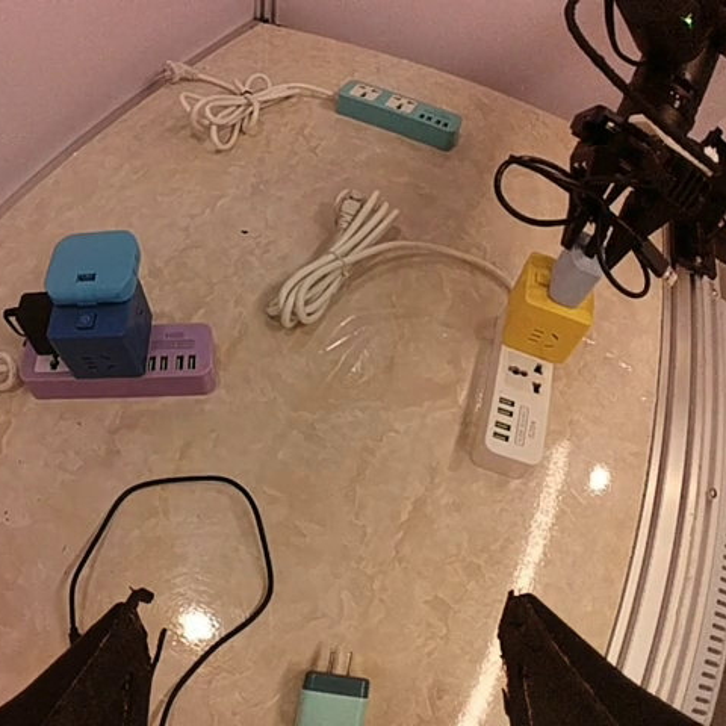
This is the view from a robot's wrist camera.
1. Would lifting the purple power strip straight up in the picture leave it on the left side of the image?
Yes
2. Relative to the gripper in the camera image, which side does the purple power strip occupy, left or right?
Left
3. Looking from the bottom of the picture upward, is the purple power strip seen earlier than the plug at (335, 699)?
No
